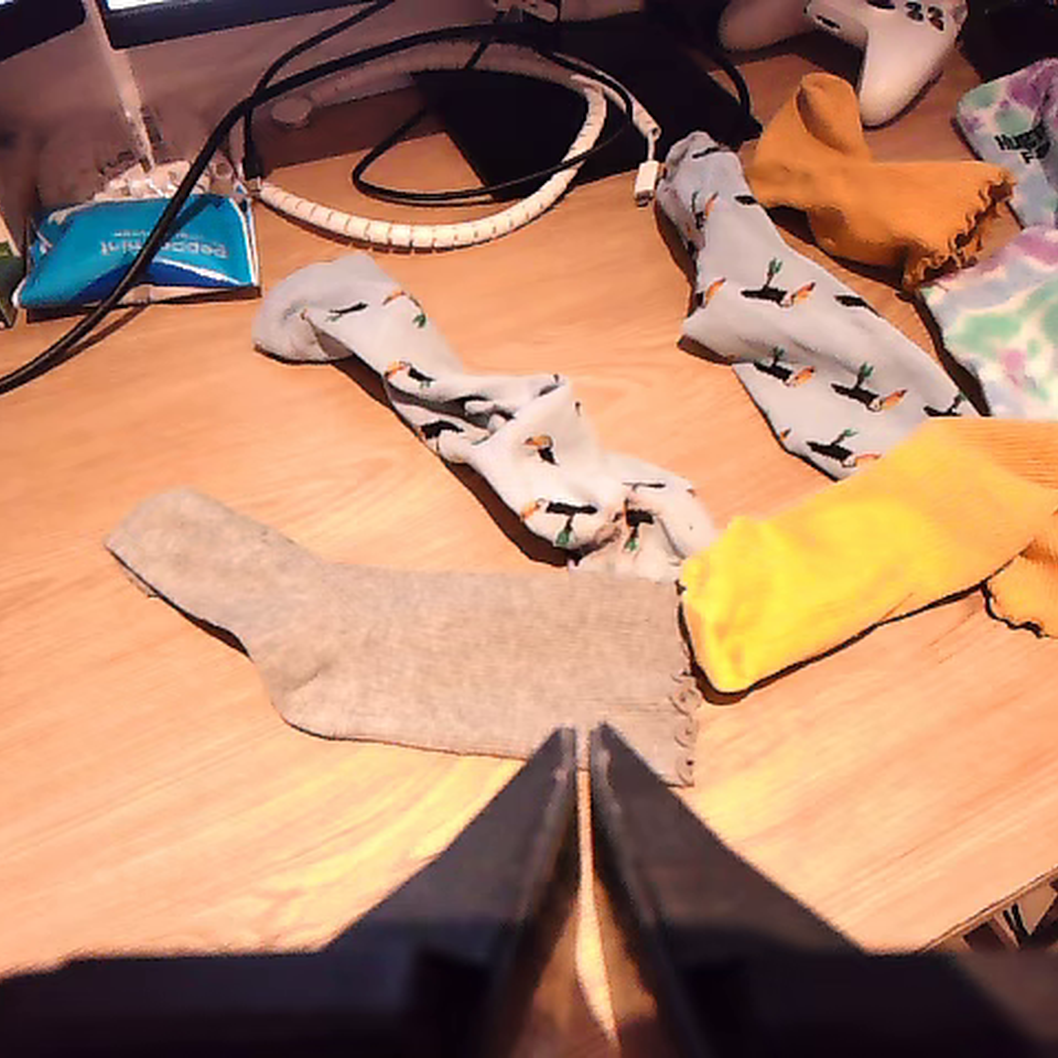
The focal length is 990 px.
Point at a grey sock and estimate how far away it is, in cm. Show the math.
Pixel: (461, 662)
Endpoints: (159, 595), (700, 700)
Size in the image = √((700 - 159)² + (700 - 595)²) = 551 px
True size ≈ 21.8 cm
Distance from the camera = focal length × true size / size in the image = 990 × 21.8 / 551 = 39.2 cm
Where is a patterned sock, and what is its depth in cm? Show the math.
Pixel: (838, 384)
Endpoints: (735, 366), (830, 274)
Size in the image = √((830 - 735)² + (366 - 274)²) = 132 px
True size ≈ 6.0 cm
Distance from the camera = focal length × true size / size in the image = 990 × 6.0 / 132 = 45.0 cm
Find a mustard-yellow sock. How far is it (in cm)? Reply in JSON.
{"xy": [913, 219], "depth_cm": 49.2}
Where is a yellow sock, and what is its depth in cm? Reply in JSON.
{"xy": [970, 501], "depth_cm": 38.1}
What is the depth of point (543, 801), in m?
0.11
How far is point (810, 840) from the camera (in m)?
0.34
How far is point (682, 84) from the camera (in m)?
0.65
